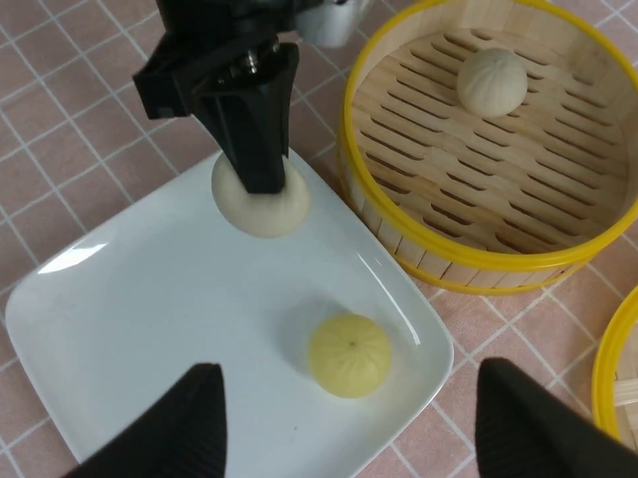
Camera-to-point at (294, 437) range, in cm?
Answer: 39.9
Range to the point at (125, 117), in cm?
Answer: 49.7
Distance from camera to the point at (637, 399): does it exceed 60 cm?
Answer: No.
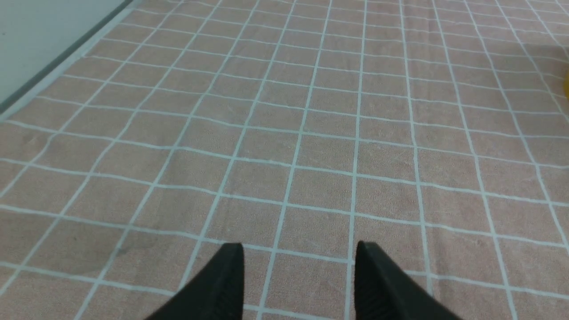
Camera-to-point at (504, 218) range, in cm?
Answer: 28.9
Range to the point at (443, 274), in cm?
Answer: 25.2
Distance from camera to the point at (173, 224): does it exceed 10 cm?
Answer: Yes.
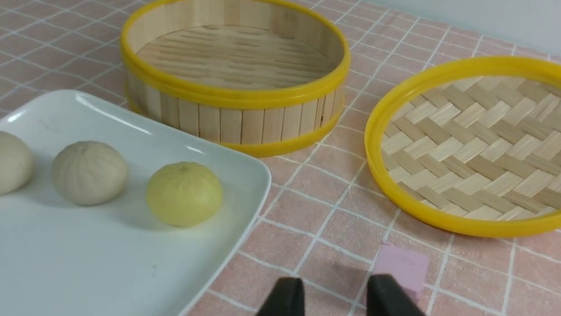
Camera-to-point at (217, 279) range, in cm?
Answer: 35.6
Range to the point at (546, 169), in cm?
Answer: 42.5
Distance from camera to the point at (80, 212): does it exceed 60 cm?
Answer: No.
